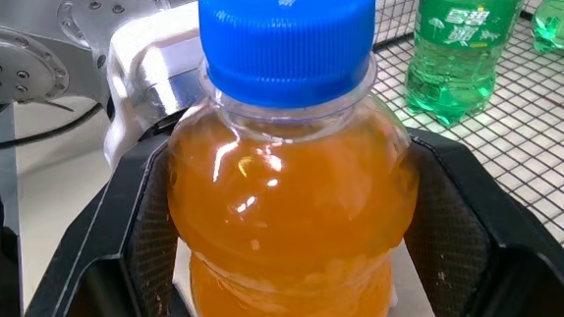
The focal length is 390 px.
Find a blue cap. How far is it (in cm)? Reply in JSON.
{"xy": [285, 18], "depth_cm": 5.6}
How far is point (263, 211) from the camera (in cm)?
7.2
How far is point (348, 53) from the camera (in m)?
0.061
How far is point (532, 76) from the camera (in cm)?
32.0
